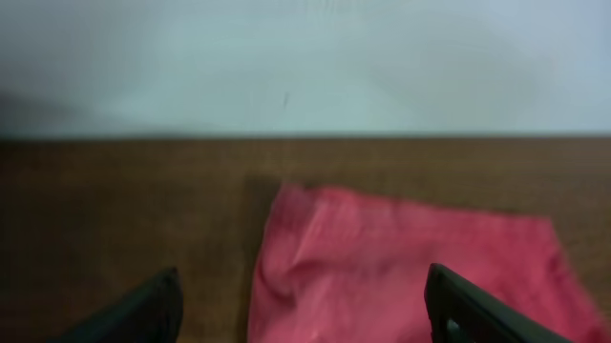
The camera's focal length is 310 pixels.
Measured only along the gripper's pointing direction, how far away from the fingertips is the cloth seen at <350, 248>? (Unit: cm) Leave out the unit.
6.9

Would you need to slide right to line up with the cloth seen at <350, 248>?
yes

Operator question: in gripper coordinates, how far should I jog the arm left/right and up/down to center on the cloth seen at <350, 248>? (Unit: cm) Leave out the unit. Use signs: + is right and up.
(2.7, -4.5)

